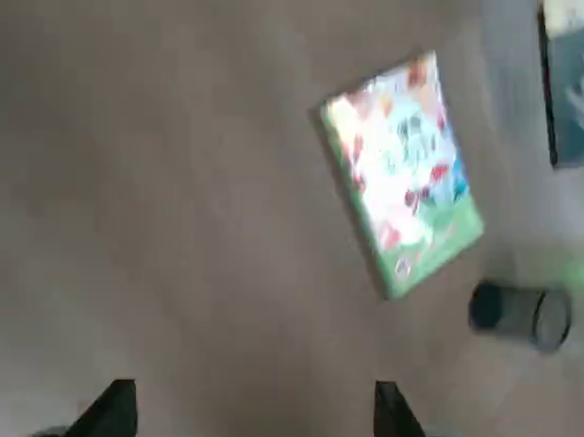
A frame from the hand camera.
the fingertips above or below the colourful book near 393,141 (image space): below
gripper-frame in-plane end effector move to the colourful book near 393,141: right 134 millimeters and up 143 millimeters
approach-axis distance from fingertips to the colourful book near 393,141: 336 millimeters
